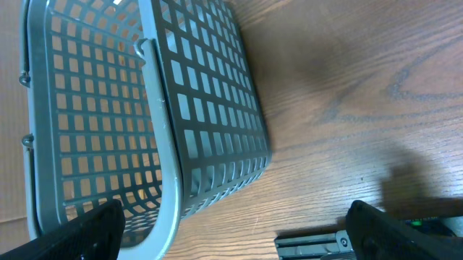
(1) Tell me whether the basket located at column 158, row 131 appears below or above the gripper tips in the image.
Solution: above
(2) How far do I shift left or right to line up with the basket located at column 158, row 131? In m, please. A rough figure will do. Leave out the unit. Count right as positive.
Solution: -0.05
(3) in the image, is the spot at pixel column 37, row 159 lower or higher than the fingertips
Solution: higher
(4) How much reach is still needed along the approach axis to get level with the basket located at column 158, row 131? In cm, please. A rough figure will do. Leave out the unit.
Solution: 8
